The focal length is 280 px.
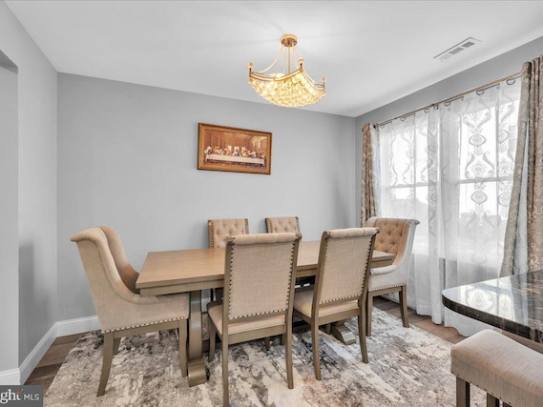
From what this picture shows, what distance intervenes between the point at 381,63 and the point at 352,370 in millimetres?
2661

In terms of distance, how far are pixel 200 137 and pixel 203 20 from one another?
4.63 feet

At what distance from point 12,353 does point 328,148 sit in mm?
3781

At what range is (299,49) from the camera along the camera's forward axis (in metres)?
2.36

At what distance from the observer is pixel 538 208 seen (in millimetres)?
1935

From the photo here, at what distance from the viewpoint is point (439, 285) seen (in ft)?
9.31

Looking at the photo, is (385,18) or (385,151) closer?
(385,18)

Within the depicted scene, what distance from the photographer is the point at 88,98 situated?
9.53 feet

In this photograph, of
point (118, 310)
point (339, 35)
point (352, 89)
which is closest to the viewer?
point (118, 310)

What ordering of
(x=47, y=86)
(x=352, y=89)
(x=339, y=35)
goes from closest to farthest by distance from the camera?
(x=339, y=35), (x=47, y=86), (x=352, y=89)

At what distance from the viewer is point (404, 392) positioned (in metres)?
1.77

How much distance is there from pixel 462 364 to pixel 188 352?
5.67 ft

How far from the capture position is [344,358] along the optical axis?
2162 mm

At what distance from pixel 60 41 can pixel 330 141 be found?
313 centimetres

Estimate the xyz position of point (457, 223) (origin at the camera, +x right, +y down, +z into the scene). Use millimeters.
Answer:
(1861, 199, 2697)

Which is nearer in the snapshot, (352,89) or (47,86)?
(47,86)

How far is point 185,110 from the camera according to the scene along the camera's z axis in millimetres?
3260

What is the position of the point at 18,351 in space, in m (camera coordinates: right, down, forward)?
(-1.71, 1.00, 1.96)

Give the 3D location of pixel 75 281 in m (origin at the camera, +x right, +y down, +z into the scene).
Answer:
(-1.95, 0.78, 2.86)

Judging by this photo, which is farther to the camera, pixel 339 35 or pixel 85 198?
pixel 85 198

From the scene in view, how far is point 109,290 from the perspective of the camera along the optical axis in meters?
1.76

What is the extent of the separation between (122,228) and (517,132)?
3.74 m

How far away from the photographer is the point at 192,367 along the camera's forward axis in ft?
6.40
